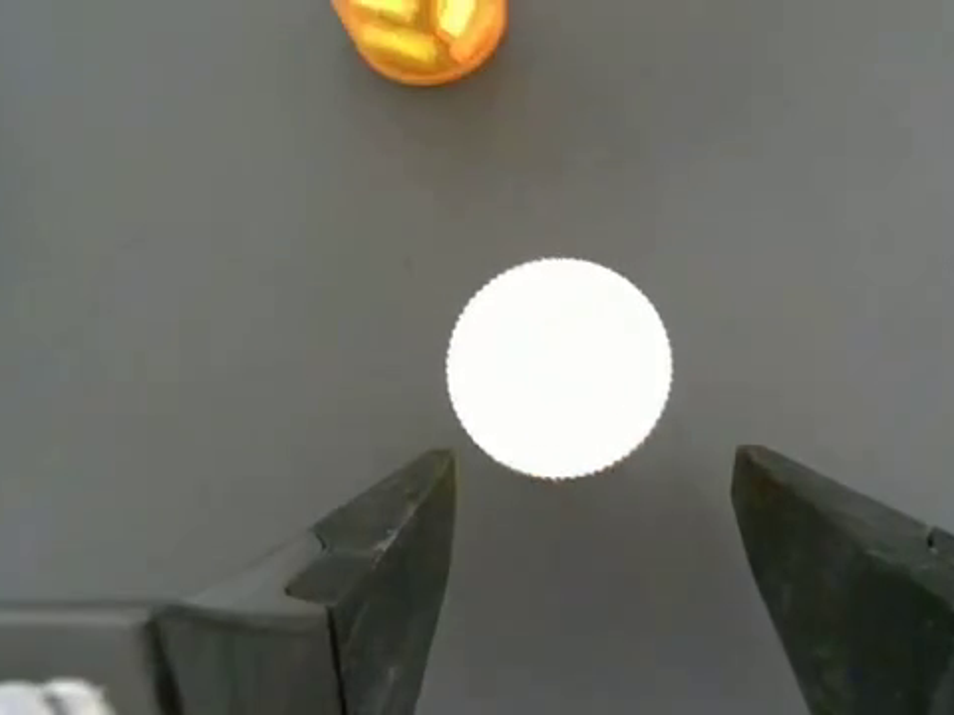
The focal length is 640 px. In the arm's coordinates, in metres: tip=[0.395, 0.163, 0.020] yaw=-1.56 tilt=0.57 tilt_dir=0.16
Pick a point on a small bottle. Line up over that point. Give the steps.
Small bottle: pixel (559, 368)
Where the gripper would land: (593, 468)
Error right in the image ≈ -0.004 m
Error up in the image ≈ 0.010 m
Image right, in the arm's axes = (cos(yaw), sin(yaw)) = (cos(-1.56), sin(-1.56)) = (0.011, -1.000)
Image up, in the arm's axes = (-sin(yaw), cos(yaw)) = (1.000, 0.011)
Move = error right · image right + error up · image up = -0.004 · (0.011, -1.000) + 0.010 · (1.000, 0.011) = (0.010, 0.004) m
Goal = tip + move = (0.395, 0.163) + (0.010, 0.004) = (0.405, 0.167) m
Distance to move = √(0.010² + 0.004²) = 0.011 m
Lined up to begin with (within 0.02 m)? 0.011 < 0.02, so yes
